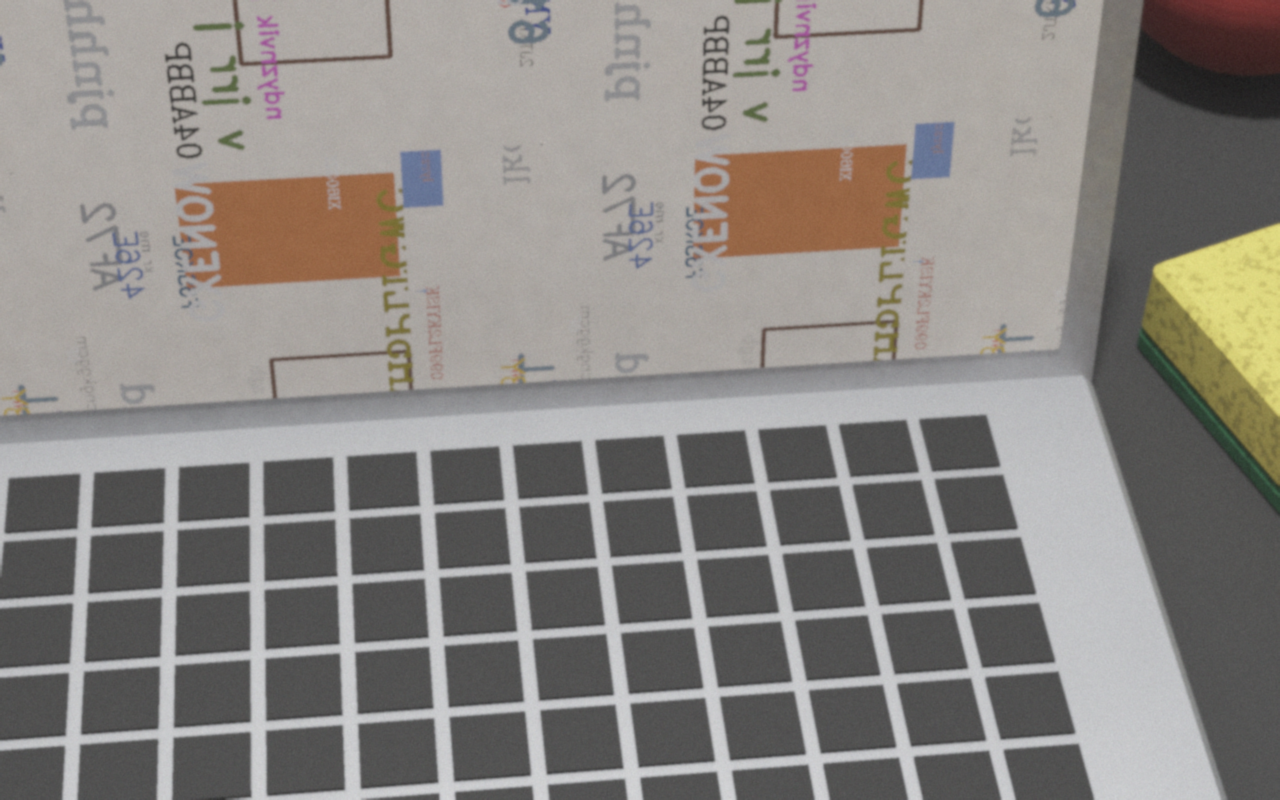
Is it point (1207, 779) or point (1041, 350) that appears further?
point (1041, 350)

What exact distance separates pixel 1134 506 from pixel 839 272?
0.293ft

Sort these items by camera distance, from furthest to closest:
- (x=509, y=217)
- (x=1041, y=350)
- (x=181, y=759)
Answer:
(x=1041, y=350) > (x=509, y=217) > (x=181, y=759)

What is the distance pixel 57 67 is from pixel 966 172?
0.651 ft

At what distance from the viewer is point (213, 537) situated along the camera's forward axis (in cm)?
56.6

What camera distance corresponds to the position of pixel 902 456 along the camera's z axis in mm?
588

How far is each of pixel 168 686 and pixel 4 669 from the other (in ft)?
0.12

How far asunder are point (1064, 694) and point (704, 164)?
0.14 meters

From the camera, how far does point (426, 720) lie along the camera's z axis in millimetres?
533

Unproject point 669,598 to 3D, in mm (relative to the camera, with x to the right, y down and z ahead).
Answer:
(6, 43, 557)

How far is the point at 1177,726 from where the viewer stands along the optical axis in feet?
1.76

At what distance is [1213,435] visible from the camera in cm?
61.1

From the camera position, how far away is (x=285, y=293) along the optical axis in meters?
0.57

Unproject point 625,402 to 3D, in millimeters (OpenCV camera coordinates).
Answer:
(-3, 1, 598)

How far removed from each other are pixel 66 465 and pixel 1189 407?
0.27 meters

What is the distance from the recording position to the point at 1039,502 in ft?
1.90

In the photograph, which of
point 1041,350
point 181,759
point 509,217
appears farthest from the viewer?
point 1041,350

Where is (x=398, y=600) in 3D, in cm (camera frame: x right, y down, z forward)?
(-5.2, 4.4, 55.5)

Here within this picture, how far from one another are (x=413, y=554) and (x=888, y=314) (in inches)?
4.85

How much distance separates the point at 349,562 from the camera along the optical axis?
0.56 metres

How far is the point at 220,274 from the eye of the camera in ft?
1.85

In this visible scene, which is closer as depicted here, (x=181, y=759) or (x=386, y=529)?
(x=181, y=759)
